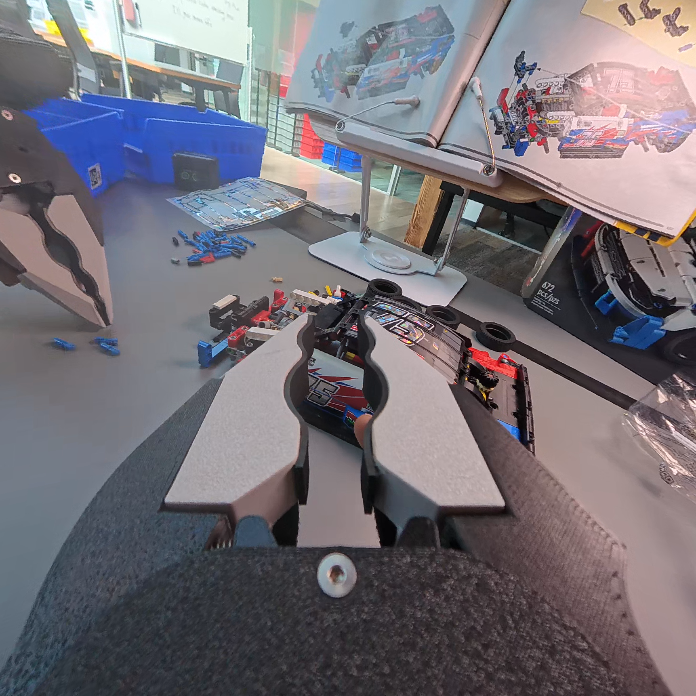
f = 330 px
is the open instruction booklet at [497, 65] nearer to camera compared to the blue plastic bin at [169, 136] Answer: yes
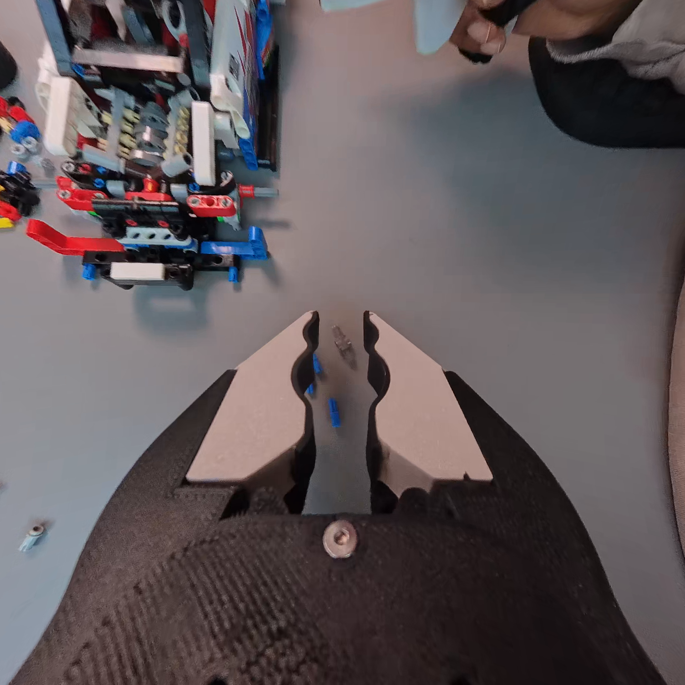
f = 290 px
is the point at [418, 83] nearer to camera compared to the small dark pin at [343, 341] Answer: no
